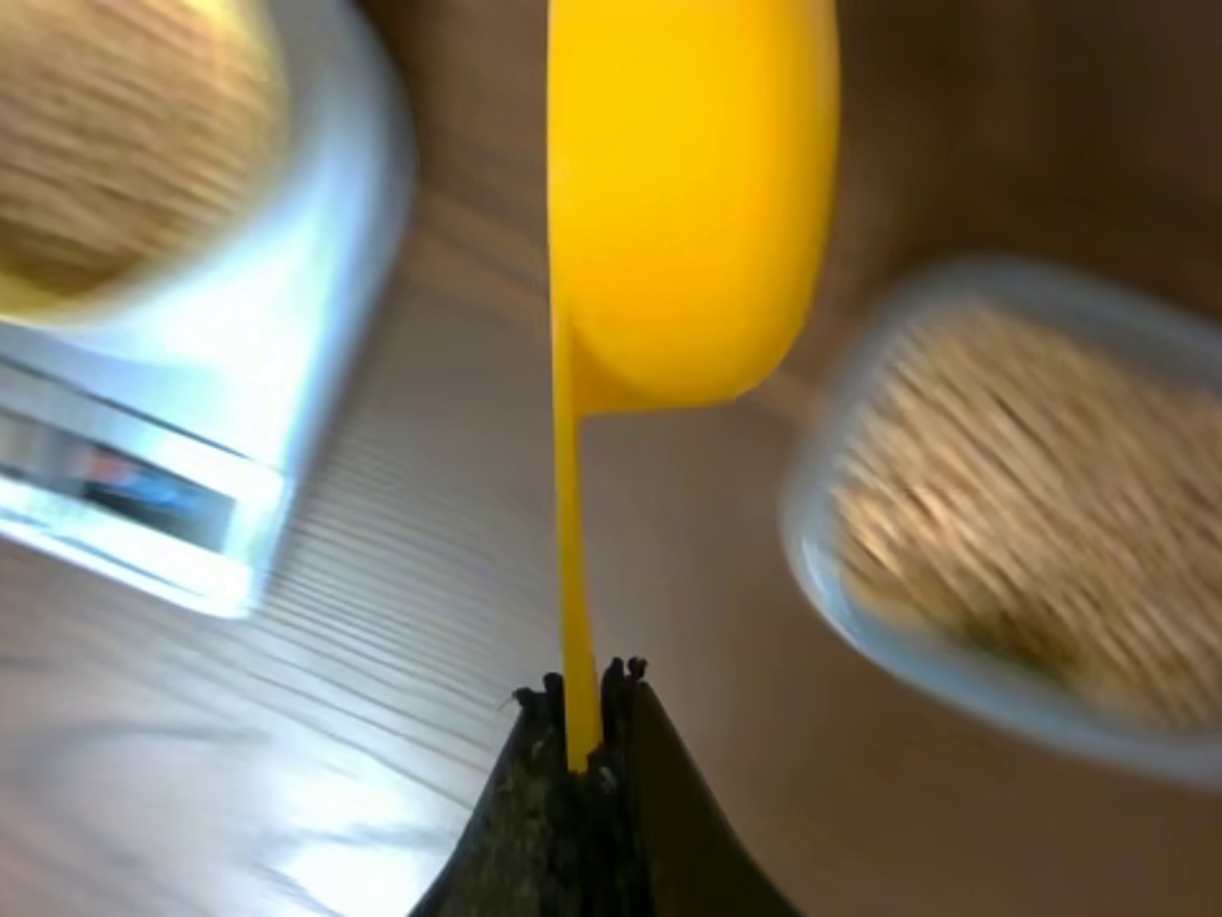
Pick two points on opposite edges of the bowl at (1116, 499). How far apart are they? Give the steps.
Actual size ~ 13.0 cm
Opposite edges: (1021, 735), (1189, 320)
Size in the image = sqrt((1189 - 1021)**2 + (735 - 320)**2) = 448 px
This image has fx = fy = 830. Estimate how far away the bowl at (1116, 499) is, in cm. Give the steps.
Depth = focal length * actual size / size in the image = 830 * 13.0 / 448 = 24.1 cm
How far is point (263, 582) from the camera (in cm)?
30.6
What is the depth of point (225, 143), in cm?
24.9
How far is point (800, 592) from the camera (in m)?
0.30
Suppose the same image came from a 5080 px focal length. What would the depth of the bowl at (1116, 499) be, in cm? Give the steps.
Depth = focal length * actual size / size in the image = 5080 * 13.0 / 448 = 147.4 cm
